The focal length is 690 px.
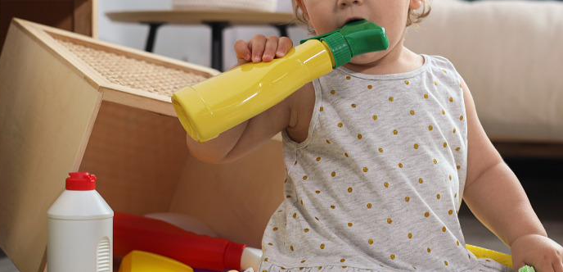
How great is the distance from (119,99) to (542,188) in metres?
1.36

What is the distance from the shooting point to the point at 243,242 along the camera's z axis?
994mm

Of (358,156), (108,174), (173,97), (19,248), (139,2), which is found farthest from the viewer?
(139,2)

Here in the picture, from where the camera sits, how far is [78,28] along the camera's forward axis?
1.05 metres

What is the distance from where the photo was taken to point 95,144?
3.62 ft

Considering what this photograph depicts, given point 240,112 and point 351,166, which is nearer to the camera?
point 240,112

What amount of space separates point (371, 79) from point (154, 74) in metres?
0.35

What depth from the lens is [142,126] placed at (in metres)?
1.16

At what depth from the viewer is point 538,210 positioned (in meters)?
1.51

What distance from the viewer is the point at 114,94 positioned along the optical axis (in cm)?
75

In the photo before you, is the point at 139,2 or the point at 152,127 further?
the point at 139,2

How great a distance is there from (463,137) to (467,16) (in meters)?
0.62

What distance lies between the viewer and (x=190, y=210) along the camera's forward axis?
1.15 m

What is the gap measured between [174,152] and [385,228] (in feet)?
2.10

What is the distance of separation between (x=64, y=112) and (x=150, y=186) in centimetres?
41

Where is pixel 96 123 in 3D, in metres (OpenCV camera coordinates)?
(-0.29, -0.02, 1.09)

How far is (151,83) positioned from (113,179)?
0.32 m

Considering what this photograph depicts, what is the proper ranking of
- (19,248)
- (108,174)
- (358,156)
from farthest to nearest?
(108,174)
(19,248)
(358,156)

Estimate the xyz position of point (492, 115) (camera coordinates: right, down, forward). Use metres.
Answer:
(0.39, -0.04, 1.27)

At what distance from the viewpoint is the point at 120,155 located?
1140mm

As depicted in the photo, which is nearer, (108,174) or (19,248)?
(19,248)

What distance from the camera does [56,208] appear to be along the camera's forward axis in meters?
0.68

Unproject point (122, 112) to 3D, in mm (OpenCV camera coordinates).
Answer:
(-258, -38, 1126)
